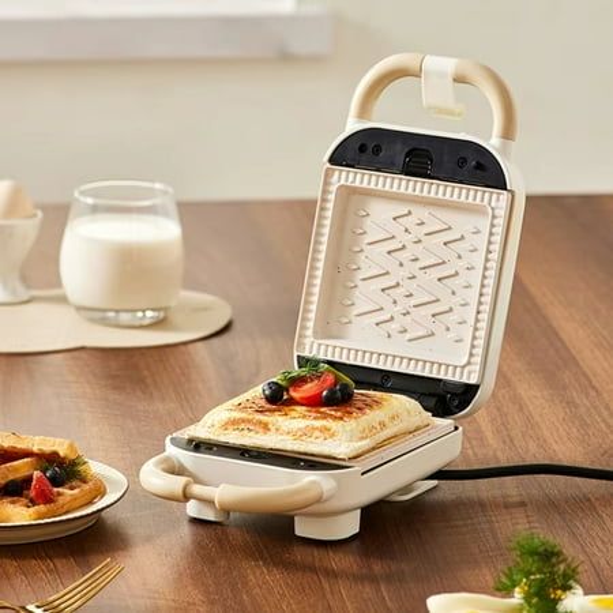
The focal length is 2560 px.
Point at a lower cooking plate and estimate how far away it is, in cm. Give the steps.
Location: (318, 462)
Edges: (173, 446), (454, 427)
Apparent span = sqrt((454 - 173)**2 + (446 - 427)**2) = 282 px
Physical span ~ 16.6 cm
Depth = focal length * physical span / apparent span = 2560 * 16.6 / 282 = 150.7 cm
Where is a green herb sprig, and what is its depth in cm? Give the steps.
Location: (309, 371)
Edges: (277, 375), (350, 379)
Apparent span = sqrt((350 - 277)**2 + (379 - 375)**2) = 73 px
Physical span ~ 4.5 cm
Depth = focal length * physical span / apparent span = 2560 * 4.5 / 73 = 157.8 cm
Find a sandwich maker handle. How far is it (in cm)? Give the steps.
Location: (232, 495)
Edges: (139, 478), (326, 499)
Apparent span = sqrt((326 - 139)**2 + (499 - 478)**2) = 188 px
Physical span ~ 10.8 cm
Depth = focal length * physical span / apparent span = 2560 * 10.8 / 188 = 147.1 cm
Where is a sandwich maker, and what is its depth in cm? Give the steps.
Location: (386, 307)
Edges: (296, 531), (492, 74)
Apparent span = sqrt((492 - 296)**2 + (531 - 74)**2) = 497 px
Physical span ~ 31.8 cm
Depth = focal length * physical span / apparent span = 2560 * 31.8 / 497 = 163.8 cm
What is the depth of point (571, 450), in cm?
168.7
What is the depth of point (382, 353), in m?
1.658
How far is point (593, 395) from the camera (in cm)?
181.7
